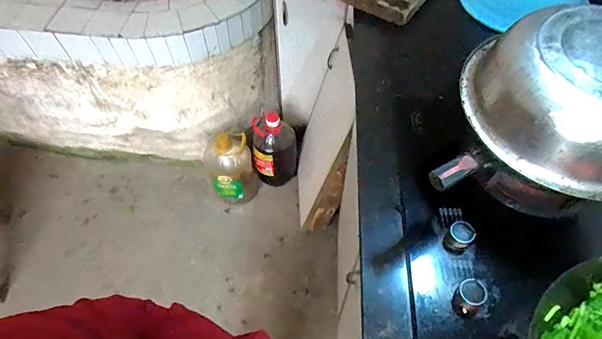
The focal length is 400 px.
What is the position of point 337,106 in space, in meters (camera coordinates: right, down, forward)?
(0.130, -0.222, 1.403)

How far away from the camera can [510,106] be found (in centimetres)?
53.1

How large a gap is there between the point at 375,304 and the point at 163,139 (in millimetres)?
1113

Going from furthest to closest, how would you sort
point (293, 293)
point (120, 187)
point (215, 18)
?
point (120, 187) → point (293, 293) → point (215, 18)

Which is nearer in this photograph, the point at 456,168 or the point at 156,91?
the point at 456,168

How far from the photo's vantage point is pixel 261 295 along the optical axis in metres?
1.387

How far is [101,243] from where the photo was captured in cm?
150.4

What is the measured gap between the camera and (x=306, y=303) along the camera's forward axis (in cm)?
137.2

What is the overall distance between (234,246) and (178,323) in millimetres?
1155

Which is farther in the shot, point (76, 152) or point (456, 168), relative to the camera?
point (76, 152)

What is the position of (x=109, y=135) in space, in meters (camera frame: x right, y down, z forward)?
(-0.703, -0.125, 1.458)

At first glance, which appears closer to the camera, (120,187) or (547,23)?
(547,23)

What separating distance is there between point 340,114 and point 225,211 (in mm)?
578

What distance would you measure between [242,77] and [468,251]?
36.77 inches

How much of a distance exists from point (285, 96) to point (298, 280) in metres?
0.678

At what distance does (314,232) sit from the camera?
1.450 m

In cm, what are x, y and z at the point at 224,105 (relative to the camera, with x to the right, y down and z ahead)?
(-26.0, -21.8, 135.1)

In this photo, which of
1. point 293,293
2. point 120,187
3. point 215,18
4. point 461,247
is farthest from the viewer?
point 120,187

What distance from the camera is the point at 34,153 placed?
5.321 ft

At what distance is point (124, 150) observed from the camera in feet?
5.175

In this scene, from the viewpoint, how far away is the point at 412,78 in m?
0.850

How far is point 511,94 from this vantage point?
528mm

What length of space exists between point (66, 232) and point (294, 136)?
926mm
